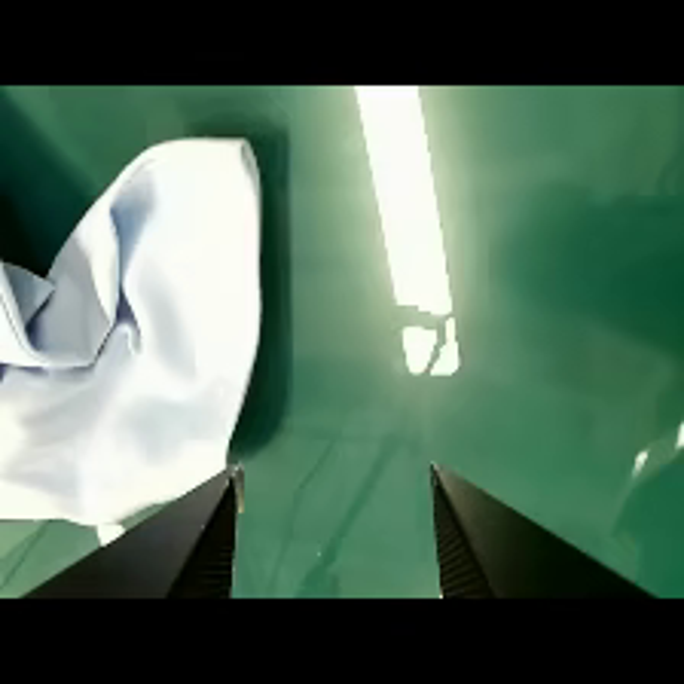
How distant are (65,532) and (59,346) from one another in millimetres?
157

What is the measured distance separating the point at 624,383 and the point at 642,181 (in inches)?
2.46

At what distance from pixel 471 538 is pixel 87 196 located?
0.221 meters

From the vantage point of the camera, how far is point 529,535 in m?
0.123

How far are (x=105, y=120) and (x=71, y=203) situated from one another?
4.0 centimetres

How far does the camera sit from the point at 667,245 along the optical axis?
0.201 m

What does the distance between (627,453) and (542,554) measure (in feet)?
0.443

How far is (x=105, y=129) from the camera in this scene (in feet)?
0.876

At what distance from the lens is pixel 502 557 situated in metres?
0.117

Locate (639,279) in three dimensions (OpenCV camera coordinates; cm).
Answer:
(10.1, -3.0, 20.7)

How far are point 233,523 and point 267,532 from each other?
6.67 inches

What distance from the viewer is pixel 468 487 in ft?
0.488

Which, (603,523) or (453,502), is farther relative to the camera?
(603,523)

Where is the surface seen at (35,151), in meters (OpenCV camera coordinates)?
(-0.106, -0.093, 0.284)

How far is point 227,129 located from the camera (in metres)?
0.246

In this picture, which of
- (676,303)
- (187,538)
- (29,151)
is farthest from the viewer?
(29,151)

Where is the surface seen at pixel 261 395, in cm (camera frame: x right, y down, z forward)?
(-1.5, 0.6, 28.9)

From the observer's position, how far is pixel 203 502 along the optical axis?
0.142 metres

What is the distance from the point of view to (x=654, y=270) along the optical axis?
0.204 meters

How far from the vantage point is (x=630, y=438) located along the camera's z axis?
22.9 centimetres

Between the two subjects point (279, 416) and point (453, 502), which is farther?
point (279, 416)

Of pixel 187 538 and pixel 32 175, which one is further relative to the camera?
pixel 32 175

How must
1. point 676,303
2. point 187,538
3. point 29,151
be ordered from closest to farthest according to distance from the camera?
1. point 187,538
2. point 676,303
3. point 29,151
